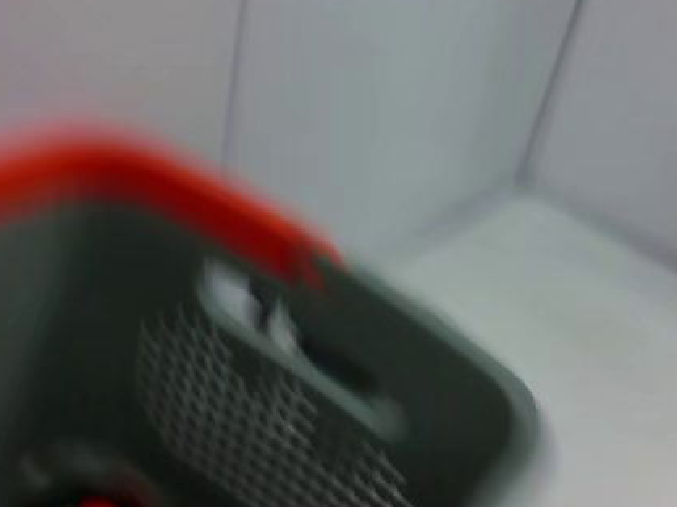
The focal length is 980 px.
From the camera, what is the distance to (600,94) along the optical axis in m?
0.820

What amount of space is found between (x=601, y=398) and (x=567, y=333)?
6.1 centimetres

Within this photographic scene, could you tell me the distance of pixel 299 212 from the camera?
658 millimetres

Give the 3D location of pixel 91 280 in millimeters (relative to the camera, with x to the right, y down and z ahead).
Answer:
(-124, 13, 491)

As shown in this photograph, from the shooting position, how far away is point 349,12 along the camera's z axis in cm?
59.3

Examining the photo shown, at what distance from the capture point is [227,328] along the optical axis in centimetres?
46.3

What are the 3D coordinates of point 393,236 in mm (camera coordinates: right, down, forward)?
(42, -13, 746)

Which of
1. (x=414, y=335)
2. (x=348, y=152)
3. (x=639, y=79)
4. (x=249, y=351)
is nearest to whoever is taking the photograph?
(x=414, y=335)

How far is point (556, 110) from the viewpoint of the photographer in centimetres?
84.9

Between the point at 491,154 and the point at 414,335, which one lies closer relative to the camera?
the point at 414,335

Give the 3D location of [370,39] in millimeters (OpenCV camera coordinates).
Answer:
(20, -135, 625)

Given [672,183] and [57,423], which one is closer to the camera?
[57,423]

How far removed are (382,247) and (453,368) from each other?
0.351 meters

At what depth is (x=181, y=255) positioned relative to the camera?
0.463 meters

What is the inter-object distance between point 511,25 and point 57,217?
42.4cm

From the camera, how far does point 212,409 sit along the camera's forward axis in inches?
19.18

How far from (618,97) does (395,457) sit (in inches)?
19.34

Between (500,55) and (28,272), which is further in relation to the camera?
(500,55)

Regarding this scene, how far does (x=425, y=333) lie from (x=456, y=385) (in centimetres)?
2.3

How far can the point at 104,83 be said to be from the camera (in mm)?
467

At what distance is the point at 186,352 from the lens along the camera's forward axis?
48.7 centimetres

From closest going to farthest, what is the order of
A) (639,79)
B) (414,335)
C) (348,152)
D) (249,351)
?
1. (414,335)
2. (249,351)
3. (348,152)
4. (639,79)

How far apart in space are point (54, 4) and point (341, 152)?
0.896ft
